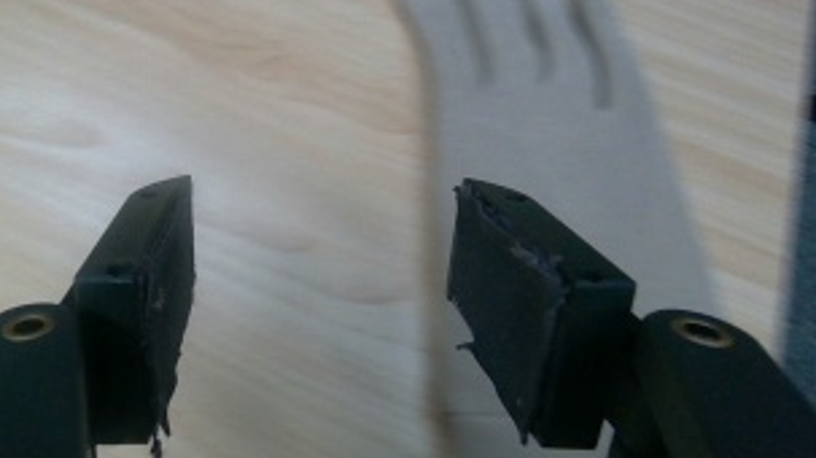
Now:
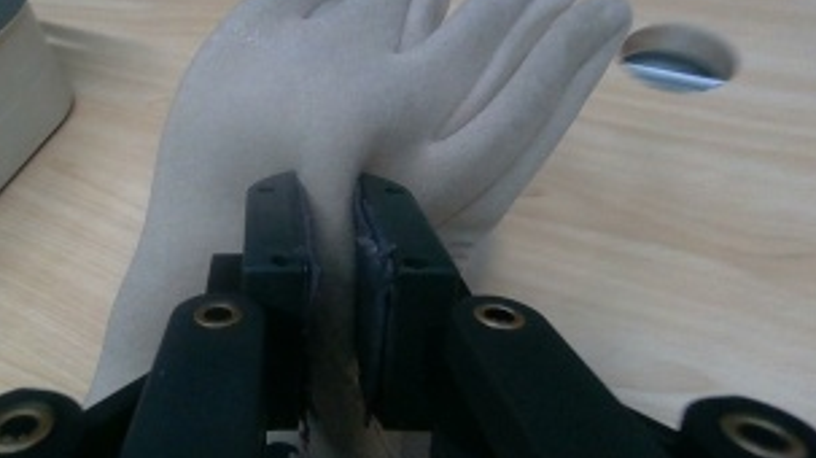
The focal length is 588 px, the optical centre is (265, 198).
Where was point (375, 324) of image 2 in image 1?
on the gripper
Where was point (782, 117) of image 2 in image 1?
out of view
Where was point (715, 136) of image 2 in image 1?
out of view
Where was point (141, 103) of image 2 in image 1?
out of view
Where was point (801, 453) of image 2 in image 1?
on the gripper
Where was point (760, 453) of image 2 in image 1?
on the gripper
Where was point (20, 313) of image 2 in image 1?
out of view
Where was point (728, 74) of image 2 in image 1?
out of view
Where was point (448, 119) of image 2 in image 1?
out of view
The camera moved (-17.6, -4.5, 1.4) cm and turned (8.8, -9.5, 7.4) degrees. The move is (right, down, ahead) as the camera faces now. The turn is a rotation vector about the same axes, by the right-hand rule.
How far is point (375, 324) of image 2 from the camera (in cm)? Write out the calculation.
Match in image 1: it moves with the camera, so can't triangulate
Estimated depth ≈ 8.1 cm
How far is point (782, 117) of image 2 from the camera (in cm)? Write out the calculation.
Match in image 1: out of view, so can't triangulate
Estimated depth ≈ 25.6 cm
